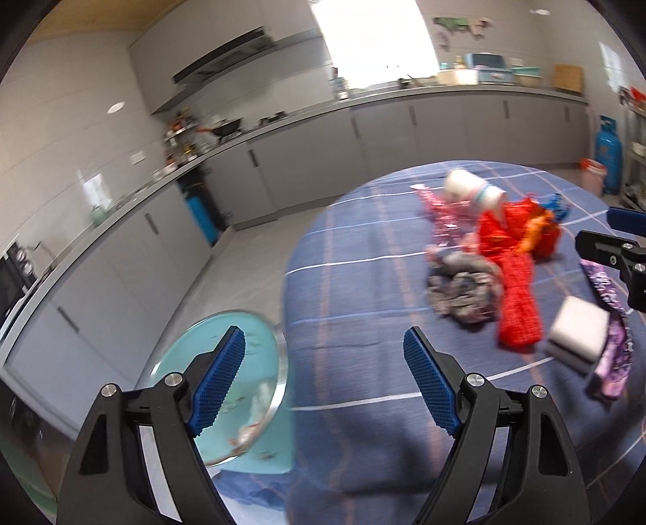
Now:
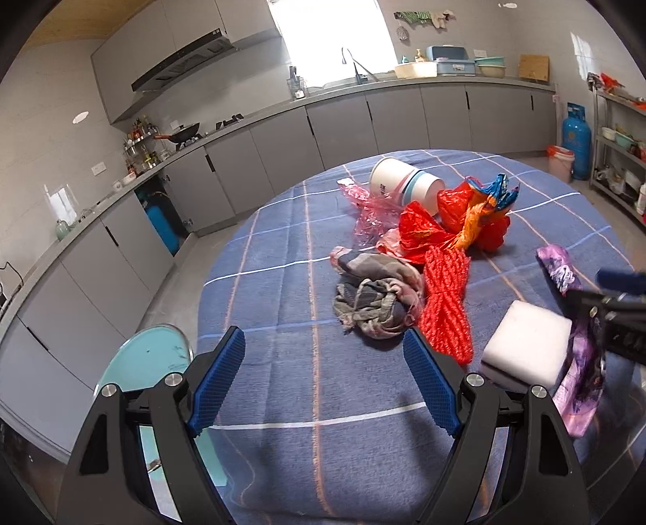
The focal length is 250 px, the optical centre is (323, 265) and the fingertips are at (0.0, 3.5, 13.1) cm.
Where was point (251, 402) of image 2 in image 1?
[365, 378]
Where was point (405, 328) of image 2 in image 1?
[494, 313]
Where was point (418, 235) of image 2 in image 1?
[492, 239]
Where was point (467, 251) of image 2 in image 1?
[530, 256]
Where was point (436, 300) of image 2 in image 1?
[512, 292]
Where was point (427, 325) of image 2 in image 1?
[508, 311]
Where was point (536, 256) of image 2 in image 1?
[579, 264]
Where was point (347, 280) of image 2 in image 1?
[441, 273]
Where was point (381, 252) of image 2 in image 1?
[466, 252]
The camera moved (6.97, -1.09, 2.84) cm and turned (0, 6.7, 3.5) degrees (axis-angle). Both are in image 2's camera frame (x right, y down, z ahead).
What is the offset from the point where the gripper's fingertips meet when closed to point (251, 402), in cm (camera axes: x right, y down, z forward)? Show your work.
Same point in image 1: (365, 378)
Lens distortion: too large to triangulate
Depth ≈ 15.9 cm
Right of the camera ≈ -5.3 cm
Down from the camera ≈ 10.1 cm
Offset = (right, down, depth) − fingertips = (-5.3, 10.1, 15.9) − (0.0, 3.5, 13.1) = (-5.3, 6.6, 2.8) cm
If I closed now, would that point be between the fingertips? no
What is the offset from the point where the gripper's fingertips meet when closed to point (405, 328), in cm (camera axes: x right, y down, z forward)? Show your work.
Same point in image 1: (494, 313)
Lens distortion: too large to triangulate
Depth ≈ 17.3 cm
Right of the camera ≈ 6.1 cm
Down from the camera ≈ 4.6 cm
Offset = (right, down, depth) − fingertips = (6.1, 4.6, 17.3) − (0.0, 3.5, 13.1) = (6.1, 1.1, 4.2) cm
If I closed now, would that point be between the fingertips? no
